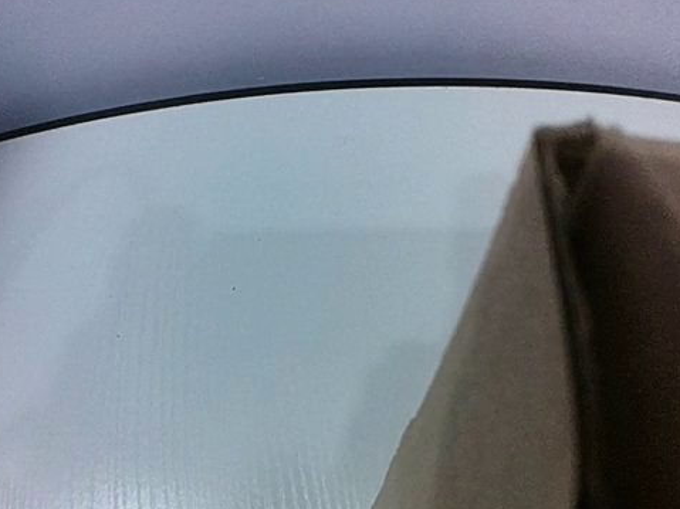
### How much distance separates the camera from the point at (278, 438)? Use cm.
Roughly 18.6 cm

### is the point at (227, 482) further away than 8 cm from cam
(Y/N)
Y

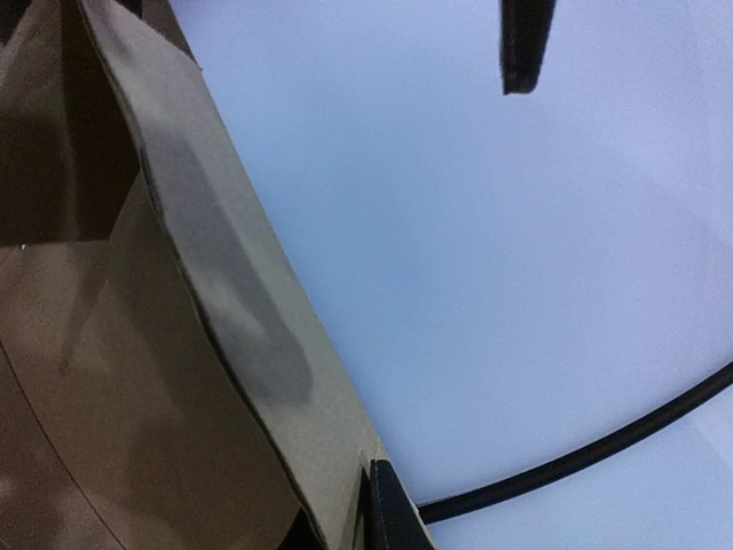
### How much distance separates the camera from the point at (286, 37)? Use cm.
Roughly 45.4 cm

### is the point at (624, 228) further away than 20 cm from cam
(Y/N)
Y

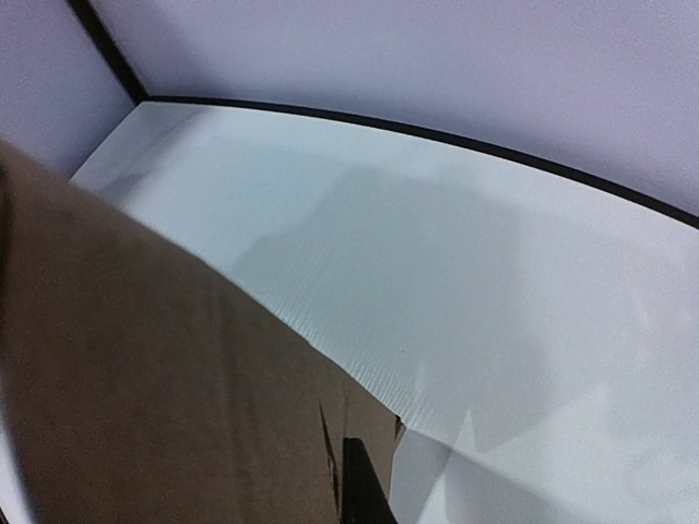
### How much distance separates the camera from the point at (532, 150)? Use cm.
Roughly 38.1 cm

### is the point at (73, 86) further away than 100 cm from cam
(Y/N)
N

